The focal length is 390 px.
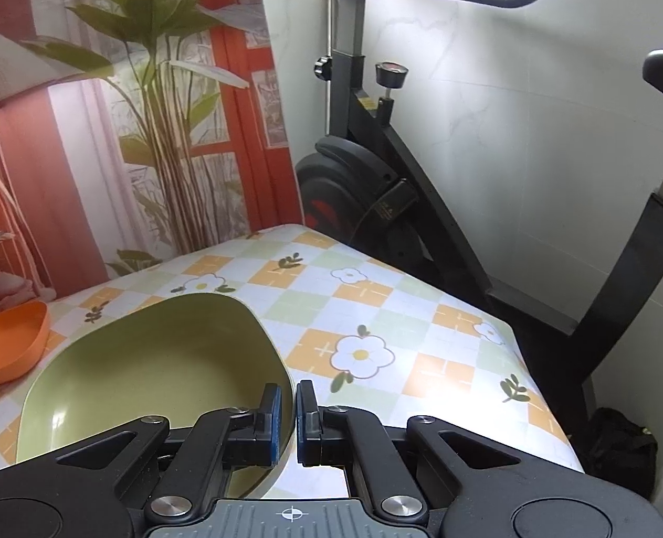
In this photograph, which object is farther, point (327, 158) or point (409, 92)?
point (409, 92)

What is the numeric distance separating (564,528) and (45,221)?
2.405 feet

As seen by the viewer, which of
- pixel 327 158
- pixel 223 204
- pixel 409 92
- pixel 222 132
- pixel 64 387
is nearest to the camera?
pixel 64 387

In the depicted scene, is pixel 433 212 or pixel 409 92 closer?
pixel 433 212

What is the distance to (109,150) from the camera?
0.558 metres

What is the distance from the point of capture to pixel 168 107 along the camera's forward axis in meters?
0.579

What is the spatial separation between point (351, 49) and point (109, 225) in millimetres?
532

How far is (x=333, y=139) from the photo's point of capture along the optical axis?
766 mm

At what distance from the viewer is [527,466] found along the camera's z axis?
0.064m

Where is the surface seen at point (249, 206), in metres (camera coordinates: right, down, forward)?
(-0.151, -0.117, 0.716)

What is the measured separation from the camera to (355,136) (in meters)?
0.725

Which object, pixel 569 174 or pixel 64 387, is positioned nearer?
pixel 64 387

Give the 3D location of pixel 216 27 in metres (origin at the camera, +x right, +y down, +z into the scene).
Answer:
(-0.182, -0.420, 0.560)

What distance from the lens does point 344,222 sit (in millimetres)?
820

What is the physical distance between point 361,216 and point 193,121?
0.362 metres

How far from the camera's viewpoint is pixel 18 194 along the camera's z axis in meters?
0.491

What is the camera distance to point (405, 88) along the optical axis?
0.917m

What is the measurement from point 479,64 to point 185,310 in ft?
2.664

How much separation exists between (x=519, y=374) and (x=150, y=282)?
0.468m

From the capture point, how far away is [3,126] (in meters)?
0.427

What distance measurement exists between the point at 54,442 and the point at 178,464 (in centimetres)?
13.7

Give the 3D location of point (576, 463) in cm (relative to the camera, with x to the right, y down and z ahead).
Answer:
(20.5, 15.0, 24.5)

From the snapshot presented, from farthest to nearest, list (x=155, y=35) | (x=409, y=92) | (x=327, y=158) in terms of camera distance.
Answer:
(x=409, y=92) → (x=327, y=158) → (x=155, y=35)
